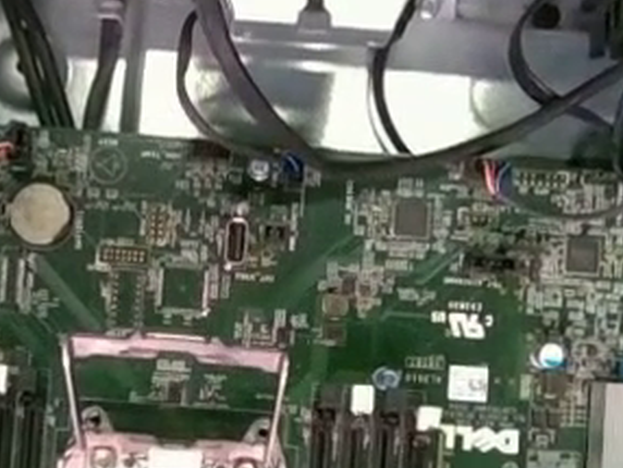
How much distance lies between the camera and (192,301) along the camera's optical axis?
0.28 m

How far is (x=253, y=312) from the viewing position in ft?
0.94

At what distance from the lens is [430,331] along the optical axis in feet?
0.95

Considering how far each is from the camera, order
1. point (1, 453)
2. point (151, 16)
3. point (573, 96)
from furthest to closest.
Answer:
1. point (151, 16)
2. point (573, 96)
3. point (1, 453)

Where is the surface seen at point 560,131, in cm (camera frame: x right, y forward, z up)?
(8.6, 31.7, 3.5)

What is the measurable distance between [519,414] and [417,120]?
107 millimetres

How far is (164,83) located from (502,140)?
116 millimetres

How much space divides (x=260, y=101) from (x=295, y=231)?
6.2 cm

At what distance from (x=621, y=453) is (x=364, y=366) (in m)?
0.09

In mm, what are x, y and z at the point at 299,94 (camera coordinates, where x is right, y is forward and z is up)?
(-5, 310, 48)

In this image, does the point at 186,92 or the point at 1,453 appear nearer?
the point at 1,453

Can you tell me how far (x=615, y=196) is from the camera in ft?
1.00

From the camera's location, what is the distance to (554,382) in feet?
0.95

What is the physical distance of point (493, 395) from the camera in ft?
0.95

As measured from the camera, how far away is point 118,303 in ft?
0.92

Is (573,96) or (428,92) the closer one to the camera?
(573,96)

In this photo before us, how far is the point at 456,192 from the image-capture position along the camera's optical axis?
0.30 meters

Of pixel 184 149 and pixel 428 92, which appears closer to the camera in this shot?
pixel 184 149

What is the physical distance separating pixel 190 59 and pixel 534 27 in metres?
0.12

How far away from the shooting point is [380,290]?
0.29 metres

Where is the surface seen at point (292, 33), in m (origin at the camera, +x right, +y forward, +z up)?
(-0.005, 0.222, 0.049)

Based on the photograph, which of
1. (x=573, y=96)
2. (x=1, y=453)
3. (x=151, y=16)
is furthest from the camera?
(x=151, y=16)

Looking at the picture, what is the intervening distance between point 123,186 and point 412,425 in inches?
4.83
